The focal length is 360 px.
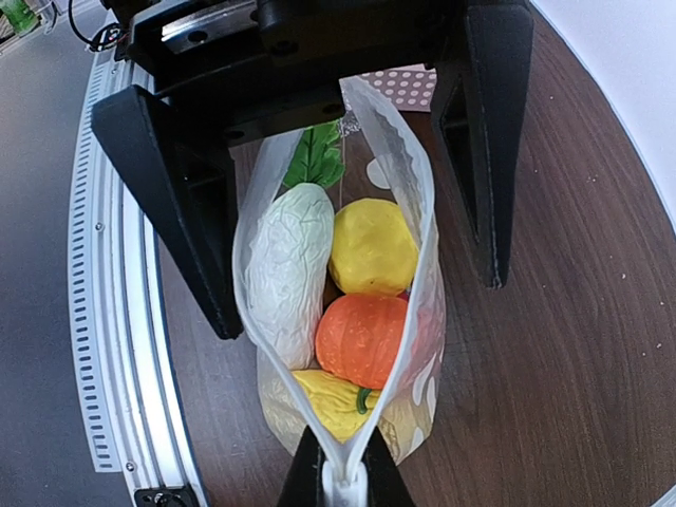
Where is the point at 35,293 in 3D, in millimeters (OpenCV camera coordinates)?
(-389, 53, 334)

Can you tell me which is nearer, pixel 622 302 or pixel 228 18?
pixel 228 18

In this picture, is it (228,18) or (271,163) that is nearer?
(228,18)

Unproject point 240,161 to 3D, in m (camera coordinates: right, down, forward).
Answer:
(-0.118, -0.104, 0.391)

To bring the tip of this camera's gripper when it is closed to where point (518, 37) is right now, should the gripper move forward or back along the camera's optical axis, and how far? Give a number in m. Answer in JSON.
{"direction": "back", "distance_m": 0.023}

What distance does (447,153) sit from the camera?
11.7 centimetres

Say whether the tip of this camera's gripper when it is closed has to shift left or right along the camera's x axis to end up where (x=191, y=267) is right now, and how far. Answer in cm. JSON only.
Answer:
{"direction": "left", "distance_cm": 4.3}

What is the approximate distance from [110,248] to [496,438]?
0.471 metres

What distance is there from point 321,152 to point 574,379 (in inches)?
13.97

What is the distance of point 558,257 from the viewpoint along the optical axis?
1.205 feet

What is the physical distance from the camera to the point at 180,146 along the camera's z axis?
94 mm

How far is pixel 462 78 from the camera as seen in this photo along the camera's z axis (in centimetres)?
8.5

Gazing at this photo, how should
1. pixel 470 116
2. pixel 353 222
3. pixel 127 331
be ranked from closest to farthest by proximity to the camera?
pixel 470 116 < pixel 353 222 < pixel 127 331

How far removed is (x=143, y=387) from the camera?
1.027ft

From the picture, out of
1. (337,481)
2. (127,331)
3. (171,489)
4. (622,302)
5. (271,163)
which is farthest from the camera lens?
(622,302)

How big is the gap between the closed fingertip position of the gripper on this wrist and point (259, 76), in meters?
0.116

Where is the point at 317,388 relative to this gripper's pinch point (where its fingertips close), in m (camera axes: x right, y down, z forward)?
(-0.017, 0.027, 0.111)

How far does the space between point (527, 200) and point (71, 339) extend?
0.562 metres

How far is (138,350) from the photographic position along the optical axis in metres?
0.325

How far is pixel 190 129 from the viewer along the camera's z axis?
0.102m

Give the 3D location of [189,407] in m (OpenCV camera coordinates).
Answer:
(-0.153, 0.155, 0.312)

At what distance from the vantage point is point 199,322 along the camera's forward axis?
33.8 centimetres

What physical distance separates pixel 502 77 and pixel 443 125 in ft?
0.146

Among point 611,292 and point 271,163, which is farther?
point 611,292

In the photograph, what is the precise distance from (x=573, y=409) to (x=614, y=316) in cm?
12.7

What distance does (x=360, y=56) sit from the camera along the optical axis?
0.108 meters

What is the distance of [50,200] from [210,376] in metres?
0.336
